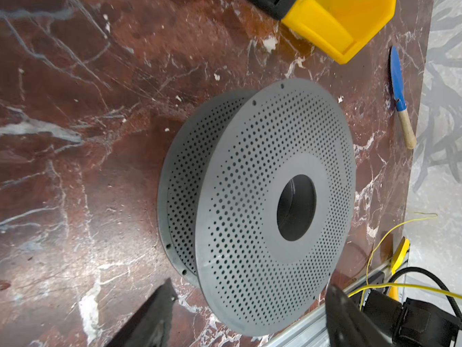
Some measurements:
Input: Would turning the camera left swing it away from or toward the yellow bin at x=349, y=16?
A) away from
B) toward
Output: A
Input: With the camera held level facing south, which way from centre lies the yellow bin at x=349, y=16, west or east?
A) west
B) east
Output: A
